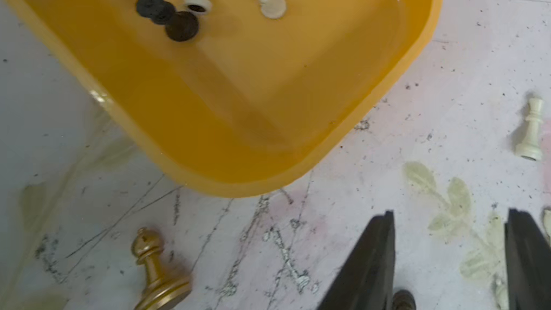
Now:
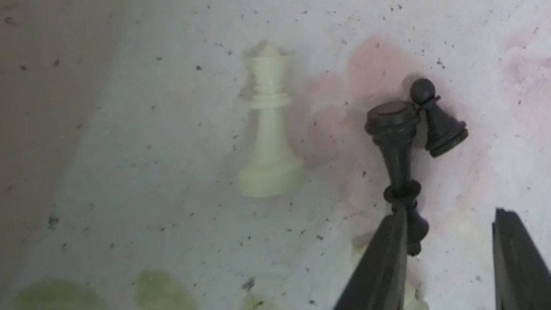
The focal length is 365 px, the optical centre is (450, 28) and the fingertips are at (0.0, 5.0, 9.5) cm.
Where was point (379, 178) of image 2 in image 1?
out of view
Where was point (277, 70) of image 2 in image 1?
[541, 106]
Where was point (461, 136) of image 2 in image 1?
out of view
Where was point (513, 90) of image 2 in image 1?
out of view
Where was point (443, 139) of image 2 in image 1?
out of view
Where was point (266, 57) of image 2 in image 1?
[537, 99]
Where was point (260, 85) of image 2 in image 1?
[533, 110]
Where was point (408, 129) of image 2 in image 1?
out of view
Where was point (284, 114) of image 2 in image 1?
[539, 126]
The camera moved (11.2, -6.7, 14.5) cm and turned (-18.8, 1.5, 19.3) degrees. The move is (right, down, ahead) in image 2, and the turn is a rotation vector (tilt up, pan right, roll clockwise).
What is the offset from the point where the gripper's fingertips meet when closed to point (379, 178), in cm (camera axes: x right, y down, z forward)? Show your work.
Match in image 1: out of view, so can't triangulate
Estimated depth ≈ 13.0 cm
Right of the camera ≈ -2.5 cm
Down from the camera ≈ 5.0 cm
Offset = (right, down, depth) - fingertips = (-2.5, 5.0, 13.0) - (0.0, 5.0, 9.5) = (-2.5, 0.0, 3.5) cm
Would the fingertips close on that exact spot? no
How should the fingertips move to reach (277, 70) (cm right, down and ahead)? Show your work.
Match in image 1: (541, 106)
Lens distortion: small
Without the rotation = (541, 106) rotated by (18.8, -1.5, -19.3) degrees = (531, -46)
Shift in x = 531 - 277 = 254 px
Pixels from centre = 531 - 450 = 81 px
Depth = (focal length * move right - pixels from centre * move ahead) / shift = (365 * 11.2 - 81 * 14.5) / 254 = (4088 - 1174.5) / 254 = 2913.5 / 254 = 11.5 cm
Right of the camera = (x - centre x) * depth / focal length = (277 - 450) * 11.5 / 365 = -5.5 cm
Down from the camera = (y - centre y) * depth / focal length = (70 - 28) * 11.5 / 365 = 1.3 cm
Offset = (right, down, depth) - fingertips = (-5.5, 1.3, 11.5) - (0.0, 5.0, 9.5) = (-5.5, -3.7, 2.0) cm
Would the fingertips close on that exact spot? no
